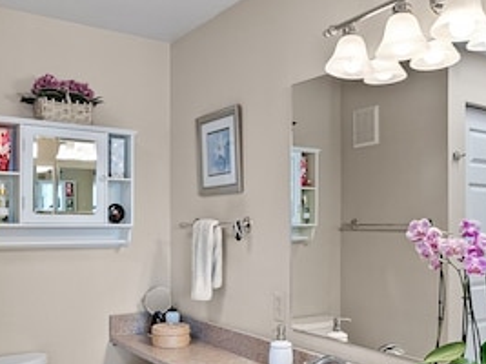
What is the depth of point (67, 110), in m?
2.58
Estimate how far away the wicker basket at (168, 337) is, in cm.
258.2
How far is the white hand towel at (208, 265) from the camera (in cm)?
255.7
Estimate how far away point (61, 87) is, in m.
2.59
